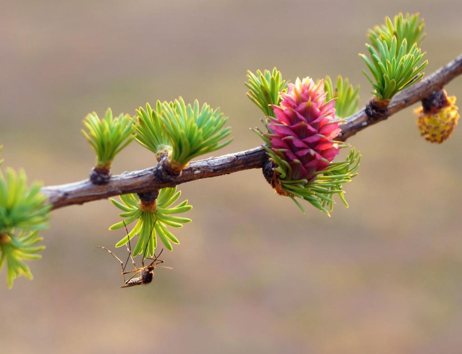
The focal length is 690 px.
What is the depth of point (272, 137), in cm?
10.5
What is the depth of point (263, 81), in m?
0.11
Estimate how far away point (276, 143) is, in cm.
10.4
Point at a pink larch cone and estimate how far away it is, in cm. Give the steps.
Location: (305, 128)
Edges: (303, 78), (306, 178)
Span in pixels = √((306 - 303)² + (178 - 78)²) = 100 px
Real span ≈ 1.5 cm
Distance = focal length × real span / span in pixels = 690 × 1.5 / 100 = 10.3 cm
